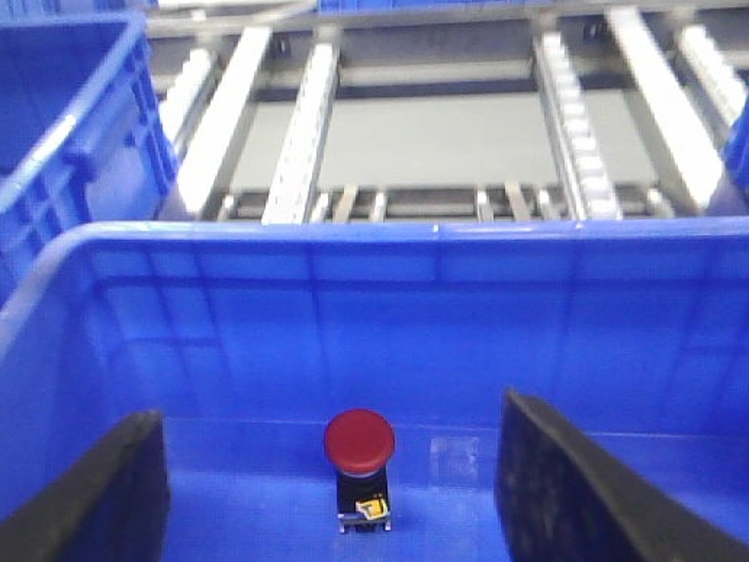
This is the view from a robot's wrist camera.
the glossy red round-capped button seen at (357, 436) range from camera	15.2 in
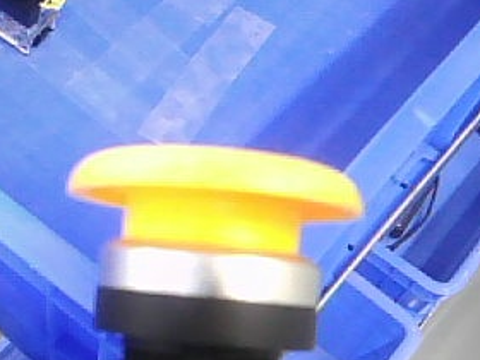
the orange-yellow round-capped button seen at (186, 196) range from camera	3.7 in
